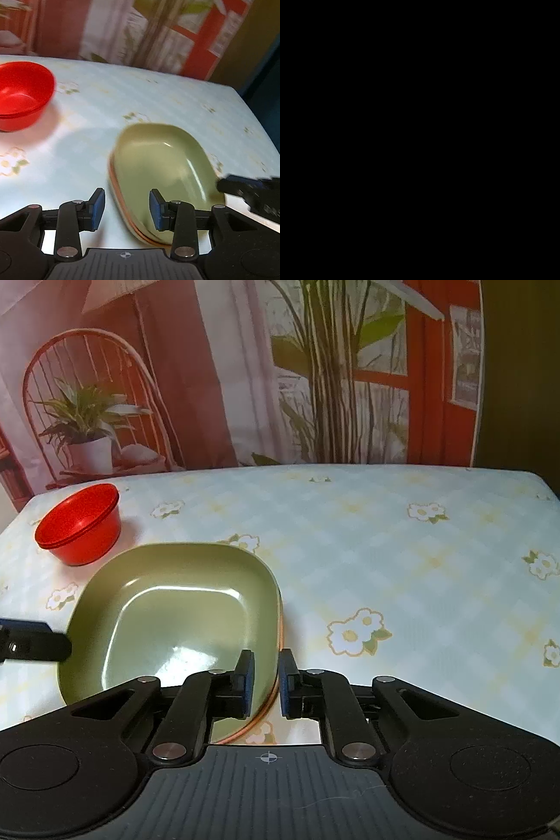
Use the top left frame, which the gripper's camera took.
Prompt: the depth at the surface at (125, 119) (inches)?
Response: 13.2 in.

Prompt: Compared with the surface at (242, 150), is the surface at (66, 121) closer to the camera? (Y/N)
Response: Y.

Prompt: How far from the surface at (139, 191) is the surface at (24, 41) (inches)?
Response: 18.3 in.

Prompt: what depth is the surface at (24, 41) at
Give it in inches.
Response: 16.1 in.

